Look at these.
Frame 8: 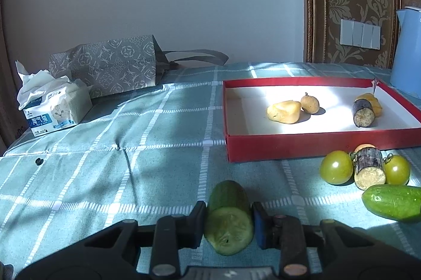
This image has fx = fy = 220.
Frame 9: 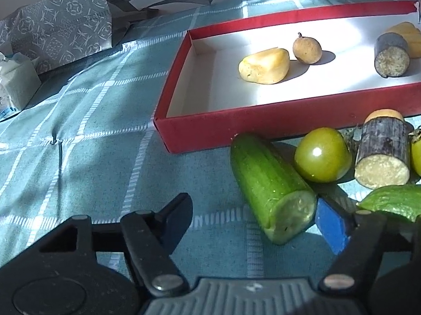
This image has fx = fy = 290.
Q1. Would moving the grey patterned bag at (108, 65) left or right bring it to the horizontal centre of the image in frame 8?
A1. right

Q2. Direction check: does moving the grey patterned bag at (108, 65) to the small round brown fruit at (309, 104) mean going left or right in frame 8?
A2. right

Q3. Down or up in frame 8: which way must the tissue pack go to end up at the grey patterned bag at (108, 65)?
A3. up

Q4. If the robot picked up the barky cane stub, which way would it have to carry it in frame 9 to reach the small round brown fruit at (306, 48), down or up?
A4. up

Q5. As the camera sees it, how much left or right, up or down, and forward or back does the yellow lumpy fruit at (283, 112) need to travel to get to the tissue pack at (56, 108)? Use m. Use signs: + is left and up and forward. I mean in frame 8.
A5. (+0.399, +0.027, +0.029)

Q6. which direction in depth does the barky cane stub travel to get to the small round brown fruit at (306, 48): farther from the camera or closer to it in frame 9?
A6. farther

